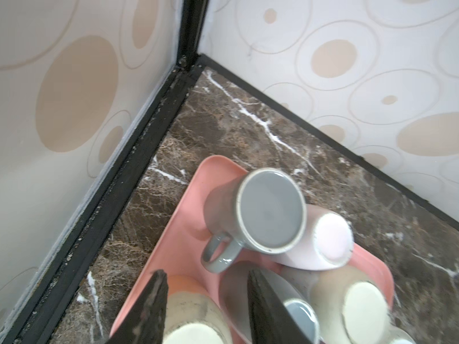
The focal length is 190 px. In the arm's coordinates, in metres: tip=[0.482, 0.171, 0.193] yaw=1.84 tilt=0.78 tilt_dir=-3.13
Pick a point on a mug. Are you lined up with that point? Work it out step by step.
Mug: pixel (254, 208)
Spot straight below the gripper: (172, 251)
Offset right in the image ~ 0.062 m
Offset up in the image ~ 0.042 m
Image right, in the arm's axes = (cos(yaw), sin(yaw)) = (cos(1.84), sin(1.84)) = (-0.266, 0.964)
Image up, in the arm's axes = (-sin(yaw), cos(yaw)) = (-0.964, -0.266)
Move = offset right * image right + offset up * image up = 0.062 * (-0.266, 0.964) + 0.042 * (-0.964, -0.266) = (-0.057, 0.049) m
New position = tip + move = (0.482, 0.171) + (-0.057, 0.049) = (0.425, 0.220) m
Length of the move = sqrt((-0.057)**2 + 0.049**2) = 0.075 m
Lined up (within 0.02 m)? 0.075 >= 0.02, so no
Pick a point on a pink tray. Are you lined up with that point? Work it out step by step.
Pink tray: pixel (185, 235)
Spot straight below the gripper: (172, 251)
Offset right in the image ~ 0.016 m
Offset up in the image ~ 0.018 m
Image right, in the arm's axes = (cos(yaw), sin(yaw)) = (cos(1.84), sin(1.84)) = (-0.266, 0.964)
Image up, in the arm's axes = (-sin(yaw), cos(yaw)) = (-0.964, -0.266)
Move = offset right * image right + offset up * image up = 0.016 * (-0.266, 0.964) + 0.018 * (-0.964, -0.266) = (-0.022, 0.011) m
New position = tip + move = (0.482, 0.171) + (-0.022, 0.011) = (0.460, 0.182) m
Length of the move = sqrt((-0.022)**2 + 0.011**2) = 0.025 m
Lined up (within 0.02 m)? 0.025 >= 0.02, so no
